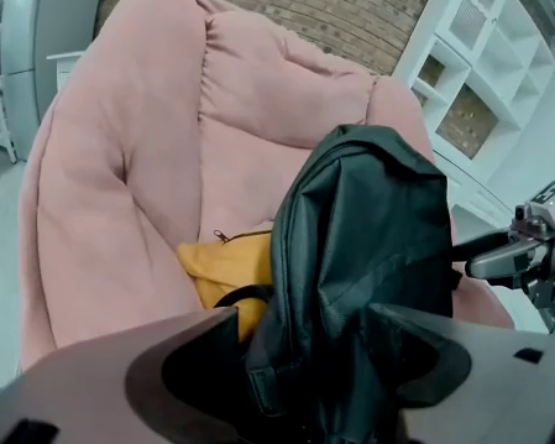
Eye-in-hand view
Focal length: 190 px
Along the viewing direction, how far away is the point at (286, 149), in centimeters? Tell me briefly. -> Roughly 33.2 cm from the viewpoint.
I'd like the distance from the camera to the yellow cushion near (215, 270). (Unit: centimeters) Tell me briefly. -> 18.8 cm.
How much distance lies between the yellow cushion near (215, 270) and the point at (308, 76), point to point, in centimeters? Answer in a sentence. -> It's about 32.7 cm.
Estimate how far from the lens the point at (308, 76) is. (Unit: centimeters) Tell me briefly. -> Close to 26.6 cm.
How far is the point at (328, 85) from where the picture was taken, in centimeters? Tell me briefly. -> Estimated at 28.6 cm.
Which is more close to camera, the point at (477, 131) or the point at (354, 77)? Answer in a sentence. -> The point at (354, 77) is closer to the camera.
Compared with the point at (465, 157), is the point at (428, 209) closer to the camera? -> yes
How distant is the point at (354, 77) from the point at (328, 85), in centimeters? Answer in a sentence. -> They're about 8.4 cm apart.
